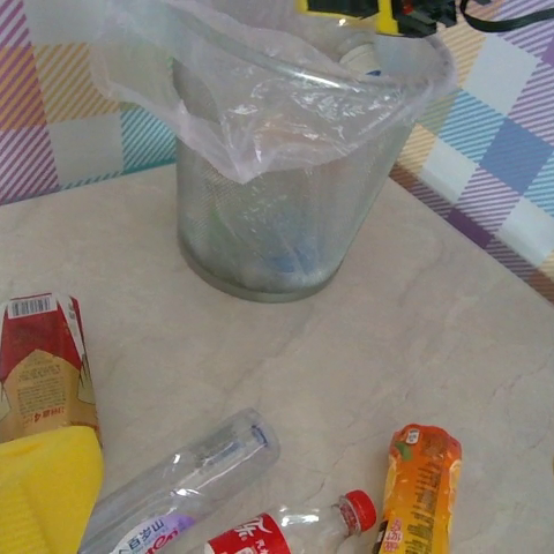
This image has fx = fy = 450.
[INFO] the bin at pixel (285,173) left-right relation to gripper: Left
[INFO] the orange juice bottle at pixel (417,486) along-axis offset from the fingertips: 18.4 cm
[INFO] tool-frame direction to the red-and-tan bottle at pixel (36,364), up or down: Down
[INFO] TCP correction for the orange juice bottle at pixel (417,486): 7.5 cm right, 23.7 cm down
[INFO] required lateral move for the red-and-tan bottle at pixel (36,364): Left
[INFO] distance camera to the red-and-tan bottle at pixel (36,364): 34.2 cm
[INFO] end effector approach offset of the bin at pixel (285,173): 31.7 cm
